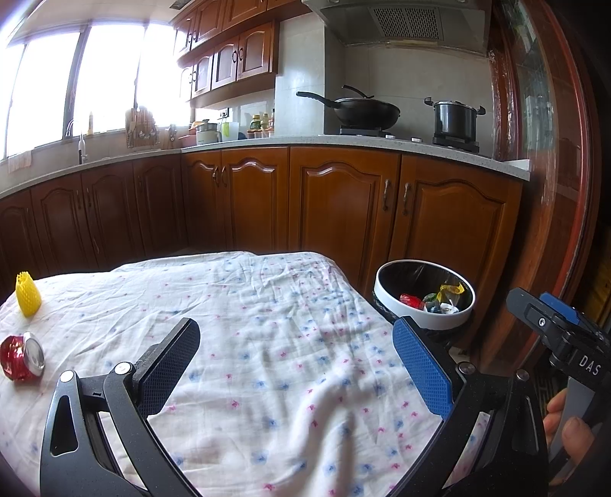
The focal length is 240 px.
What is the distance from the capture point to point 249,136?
141.9 centimetres

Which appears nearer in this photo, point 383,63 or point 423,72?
point 423,72

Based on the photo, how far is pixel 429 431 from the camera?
0.15 m

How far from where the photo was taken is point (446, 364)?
67 millimetres

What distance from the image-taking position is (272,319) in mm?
331

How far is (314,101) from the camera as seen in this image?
105.9 centimetres

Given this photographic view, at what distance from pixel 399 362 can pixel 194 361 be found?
0.816 feet

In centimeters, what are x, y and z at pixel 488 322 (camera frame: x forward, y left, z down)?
(66.8, -77.3, 28.1)

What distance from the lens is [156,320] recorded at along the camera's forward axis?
0.993ft

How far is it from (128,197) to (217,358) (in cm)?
134.9

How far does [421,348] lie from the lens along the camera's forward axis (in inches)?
3.17

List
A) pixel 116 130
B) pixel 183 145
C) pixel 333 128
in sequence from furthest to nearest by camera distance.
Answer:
pixel 183 145 → pixel 116 130 → pixel 333 128

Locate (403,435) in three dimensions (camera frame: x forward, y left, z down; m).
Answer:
(0.158, -0.106, 0.179)

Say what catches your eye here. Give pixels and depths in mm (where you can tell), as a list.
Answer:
- windows (76,83)
- cloth (286,344): 284 mm

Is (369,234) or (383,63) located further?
(383,63)

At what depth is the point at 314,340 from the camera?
0.946 feet

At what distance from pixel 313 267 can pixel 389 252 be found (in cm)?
45.8

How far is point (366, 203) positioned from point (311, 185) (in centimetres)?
23.3
